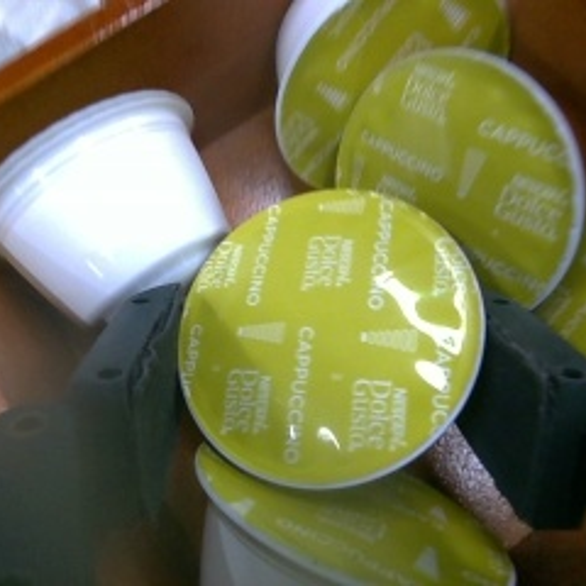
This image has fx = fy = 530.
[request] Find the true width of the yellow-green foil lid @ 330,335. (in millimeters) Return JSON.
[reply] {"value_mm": 43}
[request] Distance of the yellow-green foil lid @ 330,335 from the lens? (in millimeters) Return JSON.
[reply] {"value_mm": 75}
